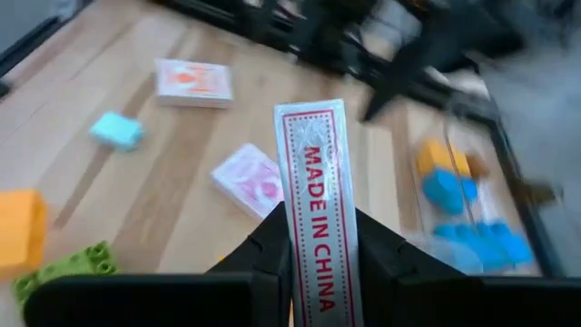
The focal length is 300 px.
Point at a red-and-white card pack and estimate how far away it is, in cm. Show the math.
Pixel: (310, 123)
Opposite edges: (286, 218), (354, 211)
Apparent span = √((354 − 286)² + (218 − 211)²) = 68 px
True span ≈ 1.8 cm
Depth = focal length × true span ÷ apparent span = 300 × 1.8 ÷ 68 = 7.9 cm
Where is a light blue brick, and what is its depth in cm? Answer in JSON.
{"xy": [118, 131], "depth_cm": 31.5}
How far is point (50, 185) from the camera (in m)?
0.279
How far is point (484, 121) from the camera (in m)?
0.578
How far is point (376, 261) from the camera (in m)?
0.068
